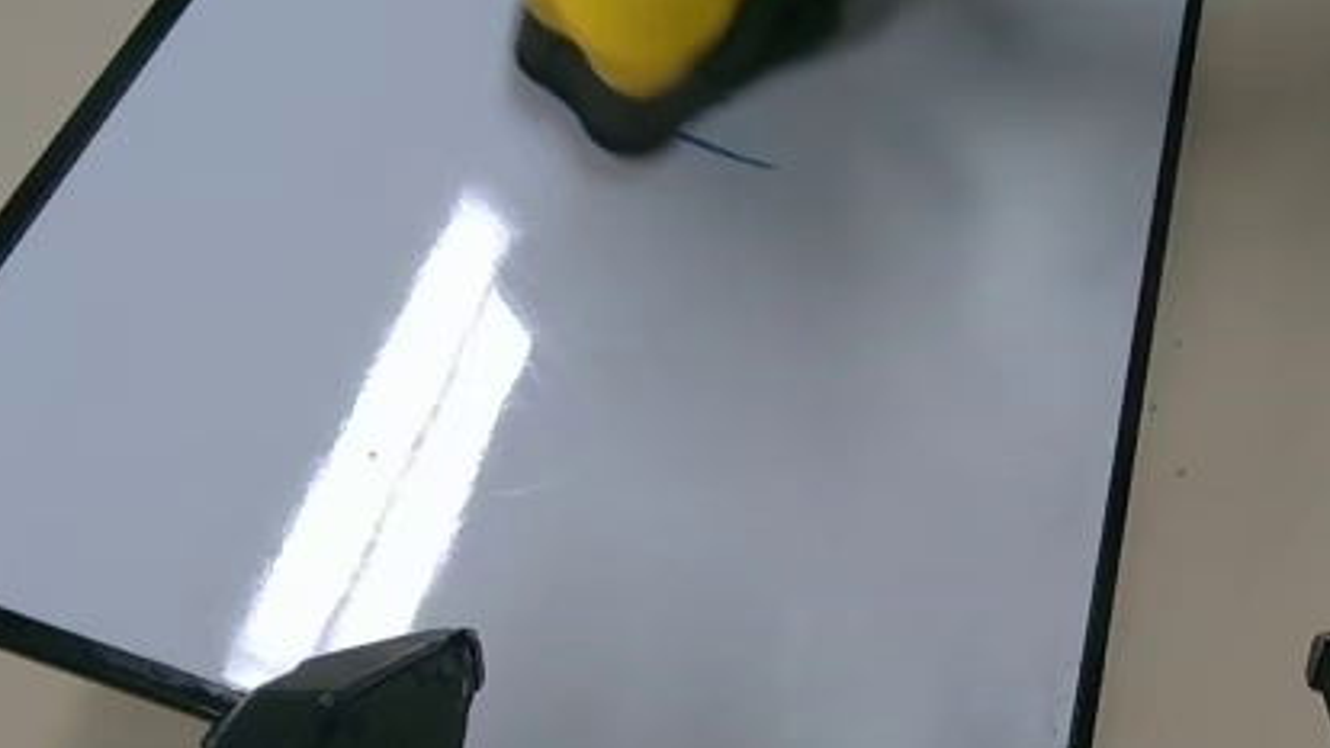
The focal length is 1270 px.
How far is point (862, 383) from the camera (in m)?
0.200
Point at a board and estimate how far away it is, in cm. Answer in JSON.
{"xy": [322, 351], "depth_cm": 16.3}
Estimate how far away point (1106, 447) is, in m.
0.214
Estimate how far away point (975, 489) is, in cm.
20.1
